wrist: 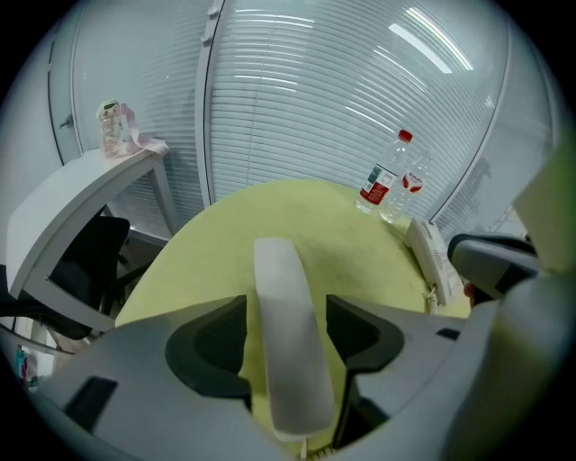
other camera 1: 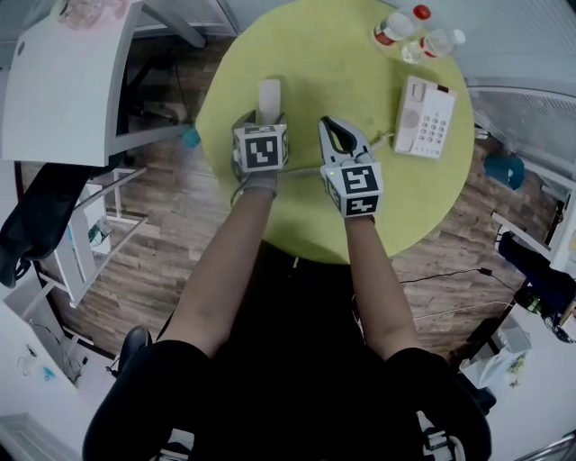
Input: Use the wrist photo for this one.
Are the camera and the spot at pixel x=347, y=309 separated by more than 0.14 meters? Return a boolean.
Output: false
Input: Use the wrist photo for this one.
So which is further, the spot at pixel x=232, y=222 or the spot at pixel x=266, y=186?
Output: The spot at pixel x=266, y=186, I'd say.
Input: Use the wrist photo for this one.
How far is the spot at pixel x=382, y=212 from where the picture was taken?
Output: Somewhere near 0.368 meters.
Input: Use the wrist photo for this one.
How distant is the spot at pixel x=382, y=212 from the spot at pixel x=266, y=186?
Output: Around 0.356 meters, point to point.
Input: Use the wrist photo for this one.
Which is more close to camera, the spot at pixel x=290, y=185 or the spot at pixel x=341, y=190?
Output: the spot at pixel x=290, y=185
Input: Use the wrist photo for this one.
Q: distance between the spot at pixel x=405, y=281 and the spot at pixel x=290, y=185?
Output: About 0.344 meters, straight-line.
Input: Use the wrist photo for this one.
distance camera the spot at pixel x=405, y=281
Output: I'd estimate 0.204 meters.
